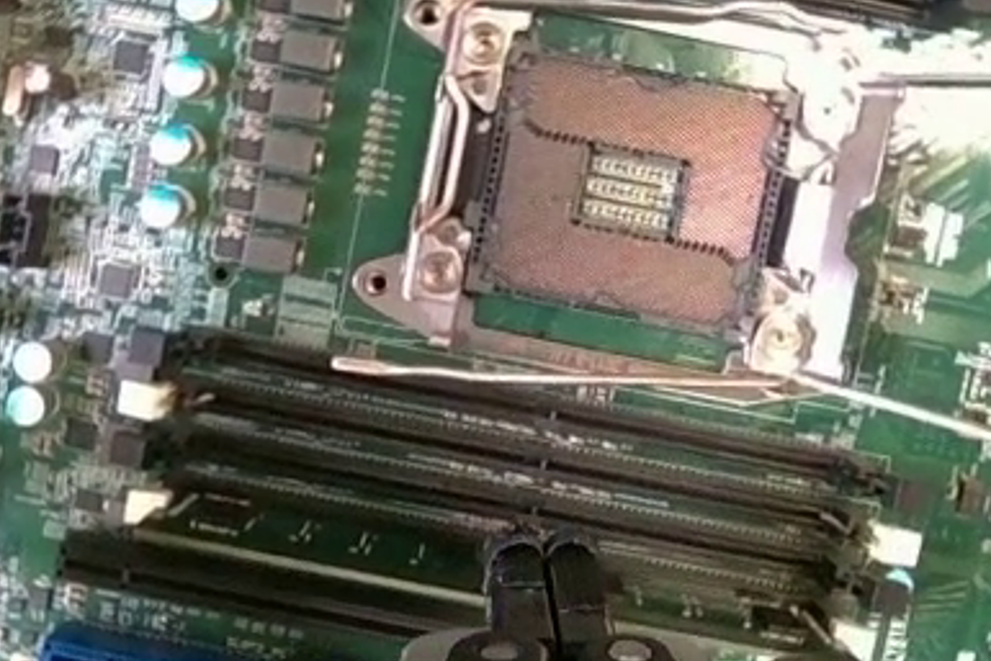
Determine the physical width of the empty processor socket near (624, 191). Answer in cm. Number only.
6
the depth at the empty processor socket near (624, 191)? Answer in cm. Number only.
21
